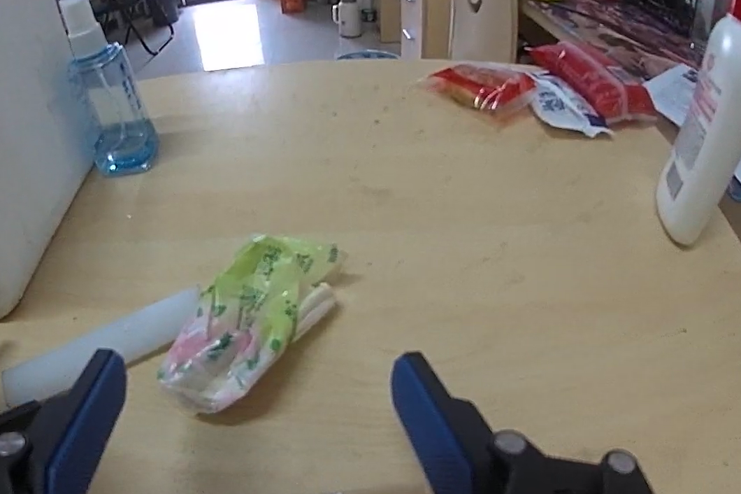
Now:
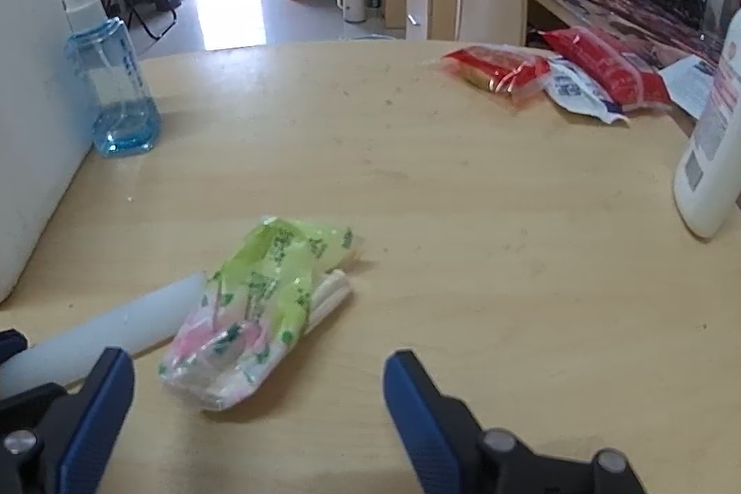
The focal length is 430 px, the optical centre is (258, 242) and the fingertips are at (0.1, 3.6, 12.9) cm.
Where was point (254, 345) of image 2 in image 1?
[245, 352]
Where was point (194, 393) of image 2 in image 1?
[190, 397]
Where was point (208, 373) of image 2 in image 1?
[203, 377]
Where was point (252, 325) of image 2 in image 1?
[242, 334]
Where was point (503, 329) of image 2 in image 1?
[482, 337]
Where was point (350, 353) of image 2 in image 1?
[336, 359]
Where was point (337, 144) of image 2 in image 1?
[325, 163]
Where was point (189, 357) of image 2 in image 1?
[185, 363]
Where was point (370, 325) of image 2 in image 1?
[355, 334]
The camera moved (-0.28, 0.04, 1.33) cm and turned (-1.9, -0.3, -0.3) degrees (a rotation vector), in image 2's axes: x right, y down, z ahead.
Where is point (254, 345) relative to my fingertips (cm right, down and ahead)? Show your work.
Same point in image 1: (245, 352)
Lens distortion: small
With the camera's turn undone = (245, 352) rotated by (1.9, 0.3, 0.3) degrees = (247, 337)
Disparity in y = 337 - 345 = -8 px, too small to triangulate
Depth: about 13.5 cm
Right of the camera = (x - centre x) * depth / focal length = (254 - 258) * 13.5 / 430 = -0.1 cm
Down from the camera = (y - centre y) * depth / focal length = (345 - 242) * 13.5 / 430 = 3.2 cm
From the fingertips = (right, down, depth) - fingertips = (-0.1, 3.2, 13.5) - (0.1, 3.6, 12.9) = (-0.2, -0.4, 0.6) cm
Between the fingers? maybe
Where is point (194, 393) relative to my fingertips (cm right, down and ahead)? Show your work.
Same point in image 1: (190, 397)
Lens distortion: small
With the camera's turn undone = (190, 397) rotated by (1.9, 0.3, 0.3) degrees = (192, 381)
Disparity in y = 381 - 393 = -12 px
Pixels from centre = 381 - 242 = 139 px
Depth = (focal length * move down - pixels from centre * move ahead) / disparity = (430 * 0.04 - 139 * 1.33) / (-12) = (17.2 - 184.87) / (-12) = -167.67 / (-12) = 14.0 cm
Right of the camera: about -2.2 cm
Down from the camera: about 5.2 cm
From the fingertips = (right, down, depth) - fingertips = (-2.2, 5.2, 14.0) - (0.1, 3.6, 12.9) = (-2.3, 1.6, 1.1) cm
Between the fingers? maybe
